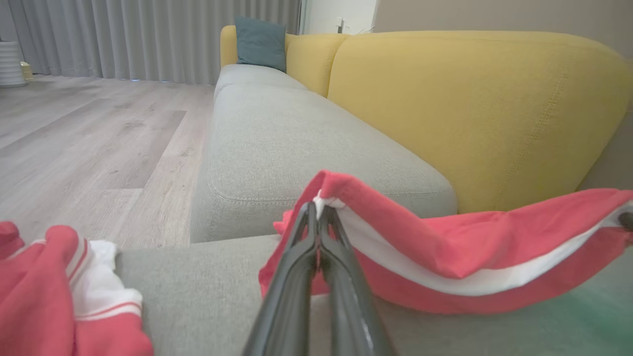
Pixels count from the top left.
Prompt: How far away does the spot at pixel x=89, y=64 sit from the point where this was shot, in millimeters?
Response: 2598

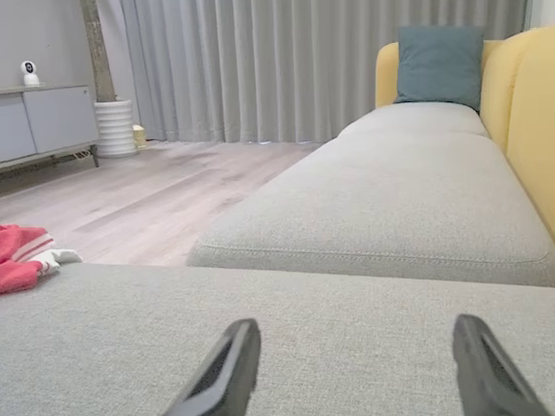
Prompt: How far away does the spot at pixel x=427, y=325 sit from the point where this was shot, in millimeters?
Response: 352

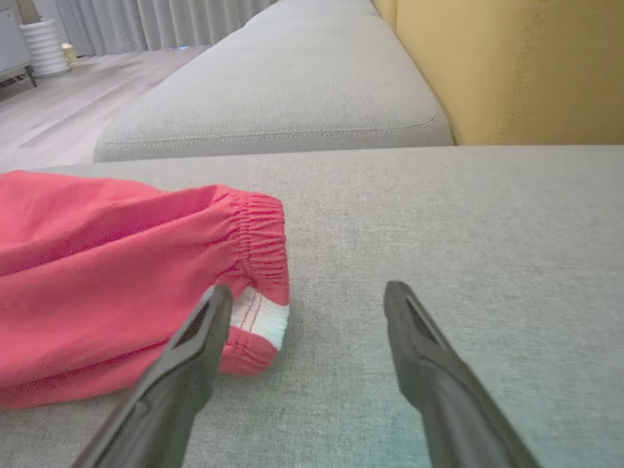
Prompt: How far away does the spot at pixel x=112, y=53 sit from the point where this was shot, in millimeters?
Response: 3559

